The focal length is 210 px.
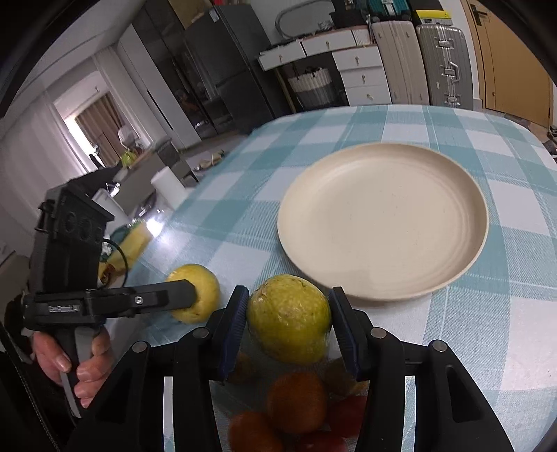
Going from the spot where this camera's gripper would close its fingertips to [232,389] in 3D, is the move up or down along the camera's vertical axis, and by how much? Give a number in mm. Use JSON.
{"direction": "down", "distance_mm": 81}

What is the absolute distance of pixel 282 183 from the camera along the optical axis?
290 mm

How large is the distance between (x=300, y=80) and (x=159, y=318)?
1.761 m

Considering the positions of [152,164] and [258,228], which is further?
[152,164]

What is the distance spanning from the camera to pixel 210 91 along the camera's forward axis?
1834mm

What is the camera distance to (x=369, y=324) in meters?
0.079

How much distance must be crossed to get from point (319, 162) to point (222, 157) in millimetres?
1761

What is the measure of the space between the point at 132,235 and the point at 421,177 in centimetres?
64.7

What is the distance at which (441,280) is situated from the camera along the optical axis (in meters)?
0.114

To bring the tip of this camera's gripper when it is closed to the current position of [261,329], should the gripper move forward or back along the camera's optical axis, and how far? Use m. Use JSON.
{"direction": "back", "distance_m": 0.037}

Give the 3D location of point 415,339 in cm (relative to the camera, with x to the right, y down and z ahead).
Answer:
(8.5, 6.6, 11.4)

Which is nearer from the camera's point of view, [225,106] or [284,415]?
[284,415]

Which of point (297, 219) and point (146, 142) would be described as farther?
point (146, 142)

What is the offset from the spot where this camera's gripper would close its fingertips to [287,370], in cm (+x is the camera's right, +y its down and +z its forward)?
(-0.2, 5.7, 0.5)

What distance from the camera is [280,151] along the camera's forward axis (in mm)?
367

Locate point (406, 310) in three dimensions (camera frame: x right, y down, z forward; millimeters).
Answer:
(84, 49, 129)

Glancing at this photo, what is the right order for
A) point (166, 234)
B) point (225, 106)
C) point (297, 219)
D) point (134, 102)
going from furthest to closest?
point (134, 102) > point (225, 106) > point (166, 234) > point (297, 219)

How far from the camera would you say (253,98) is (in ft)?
5.378

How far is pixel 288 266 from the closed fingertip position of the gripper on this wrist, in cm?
6.7

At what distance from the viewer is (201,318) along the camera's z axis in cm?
14.1

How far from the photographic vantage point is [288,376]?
106 mm

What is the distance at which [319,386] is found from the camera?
98mm

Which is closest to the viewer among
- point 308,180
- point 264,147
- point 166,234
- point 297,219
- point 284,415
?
point 284,415

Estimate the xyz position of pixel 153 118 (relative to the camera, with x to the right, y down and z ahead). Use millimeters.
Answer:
(-2053, -1858, 2350)

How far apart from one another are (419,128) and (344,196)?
0.705 ft

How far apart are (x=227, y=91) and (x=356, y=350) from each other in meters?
2.274

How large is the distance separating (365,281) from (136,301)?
0.535ft
